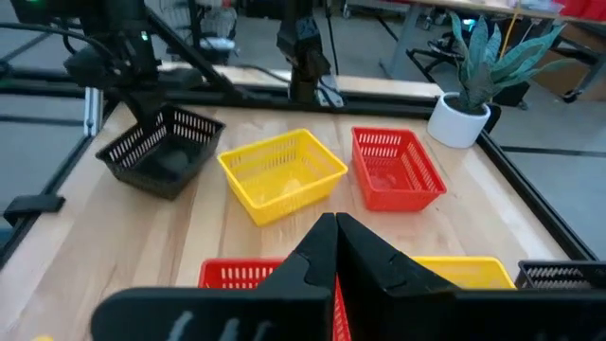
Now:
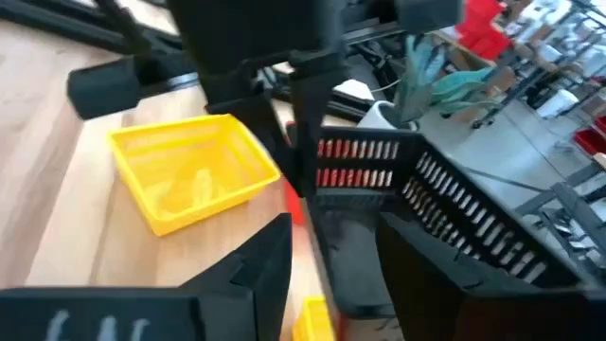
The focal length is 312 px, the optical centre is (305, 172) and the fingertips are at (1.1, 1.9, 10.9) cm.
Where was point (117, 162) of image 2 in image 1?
[226, 175]
